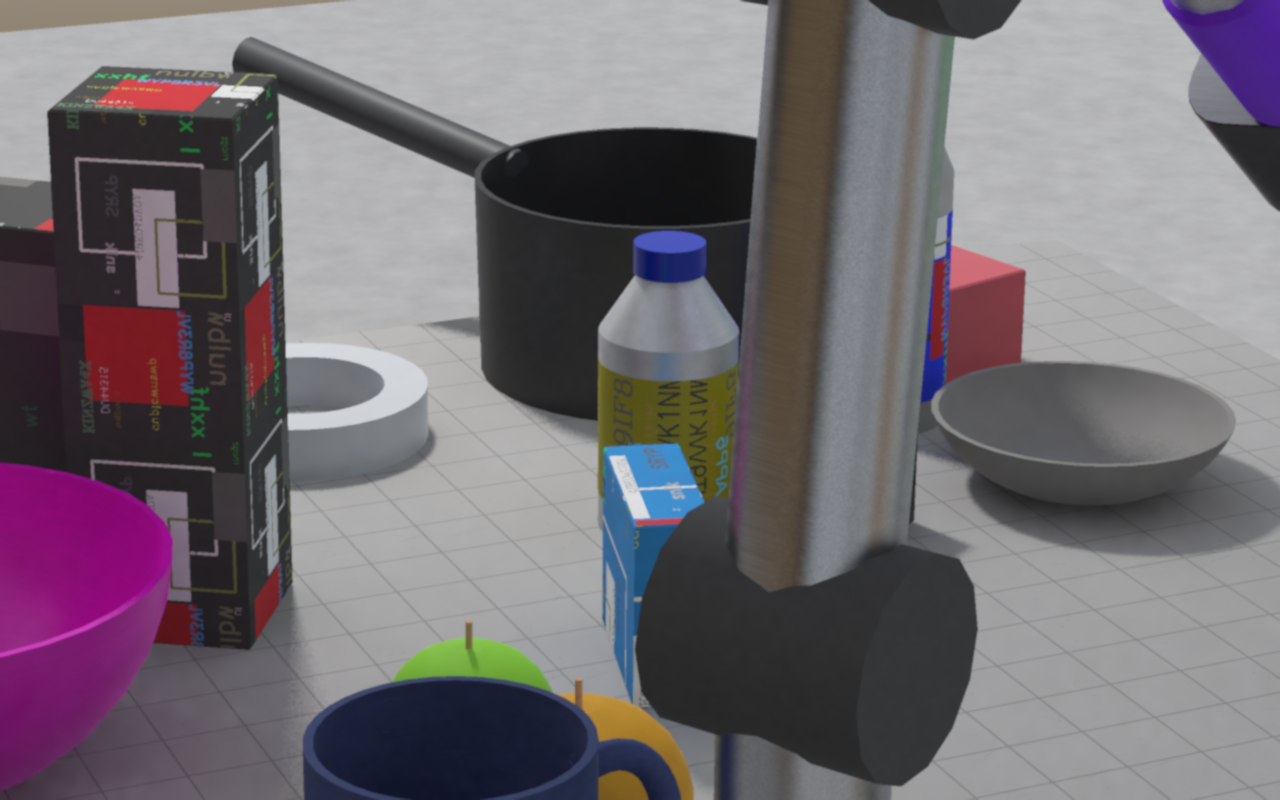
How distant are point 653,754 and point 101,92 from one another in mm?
386

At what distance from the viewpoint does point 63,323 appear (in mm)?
1248

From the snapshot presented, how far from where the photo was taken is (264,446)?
1286mm

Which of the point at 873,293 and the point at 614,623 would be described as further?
the point at 614,623

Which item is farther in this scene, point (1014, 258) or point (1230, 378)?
point (1014, 258)

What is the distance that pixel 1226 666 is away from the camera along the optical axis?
1.279 metres

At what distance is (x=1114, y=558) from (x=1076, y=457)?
10.6cm

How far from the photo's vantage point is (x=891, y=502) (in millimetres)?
879

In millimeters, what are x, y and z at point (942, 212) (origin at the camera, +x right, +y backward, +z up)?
(136, -1484, 84)

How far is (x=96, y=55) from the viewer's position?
5.526 meters

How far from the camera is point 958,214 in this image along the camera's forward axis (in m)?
4.719

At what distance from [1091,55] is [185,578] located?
4459 millimetres

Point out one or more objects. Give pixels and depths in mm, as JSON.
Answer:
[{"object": "box", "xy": [180, 327], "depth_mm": 1242}]

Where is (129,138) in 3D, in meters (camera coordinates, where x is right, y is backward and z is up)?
(-0.188, -1.219, 0.096)

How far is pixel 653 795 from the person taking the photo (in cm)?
101.0

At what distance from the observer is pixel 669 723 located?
1227mm

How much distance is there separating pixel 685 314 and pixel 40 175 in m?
3.627

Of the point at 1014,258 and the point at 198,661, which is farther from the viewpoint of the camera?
the point at 1014,258
